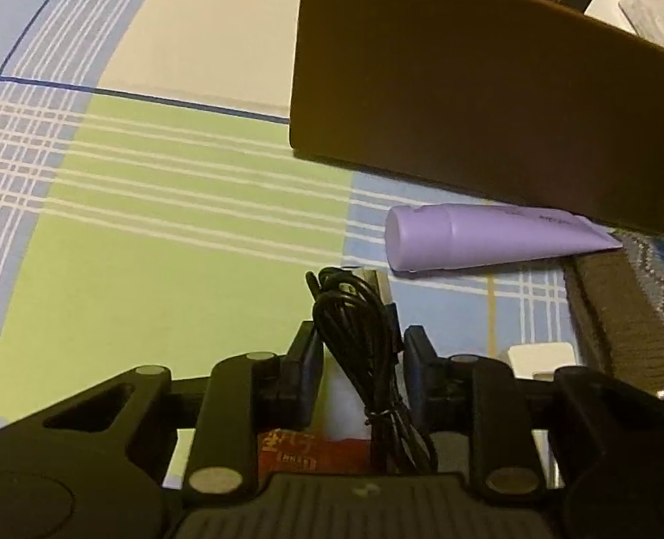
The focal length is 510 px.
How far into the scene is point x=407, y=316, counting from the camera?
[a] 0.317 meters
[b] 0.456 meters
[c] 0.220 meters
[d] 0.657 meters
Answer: [c]
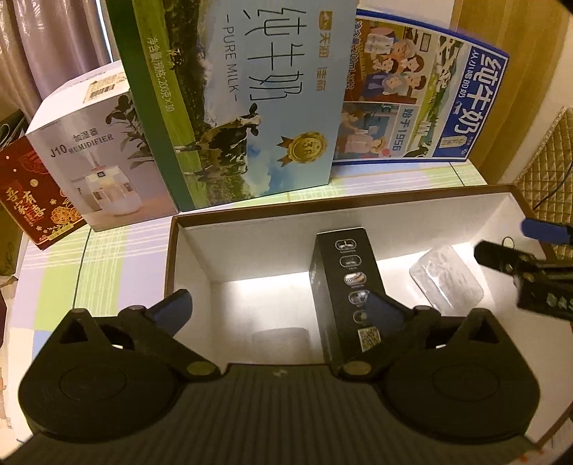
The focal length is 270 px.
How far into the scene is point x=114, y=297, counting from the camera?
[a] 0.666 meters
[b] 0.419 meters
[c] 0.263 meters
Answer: [c]
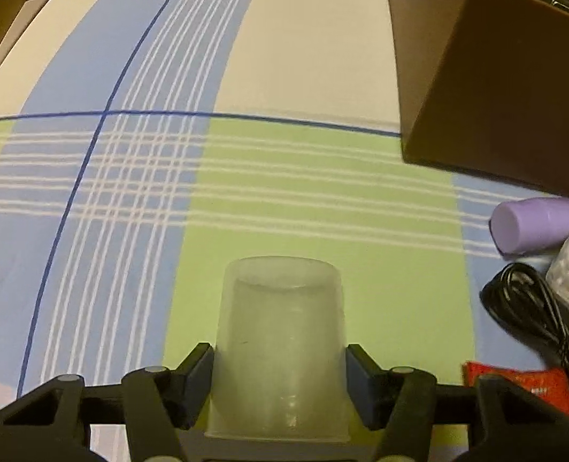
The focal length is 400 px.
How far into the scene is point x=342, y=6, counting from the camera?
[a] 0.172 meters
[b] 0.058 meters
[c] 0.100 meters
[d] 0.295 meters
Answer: [d]
